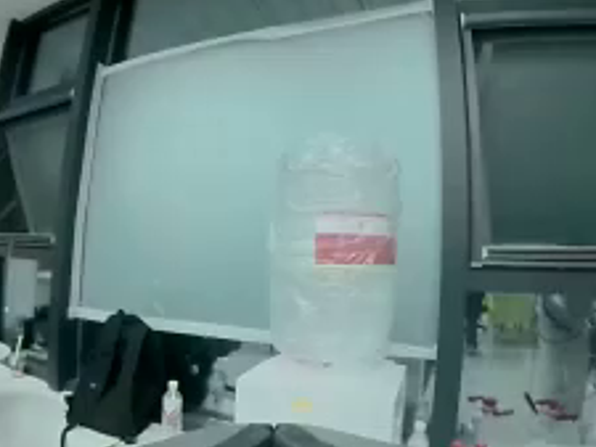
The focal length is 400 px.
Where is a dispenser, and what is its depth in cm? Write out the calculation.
Location: (319, 392)
Edge pixels: (236, 382), (405, 403)
Span in pixels = √((405 − 236)² + (403 − 382)²) = 170 px
Physical span ≈ 31.2 cm
Depth = focal length × physical span ÷ span in pixels = 400 × 31.2 ÷ 170 = 73.4 cm
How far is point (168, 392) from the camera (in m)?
1.38
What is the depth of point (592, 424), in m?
1.23
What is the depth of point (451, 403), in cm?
106.2
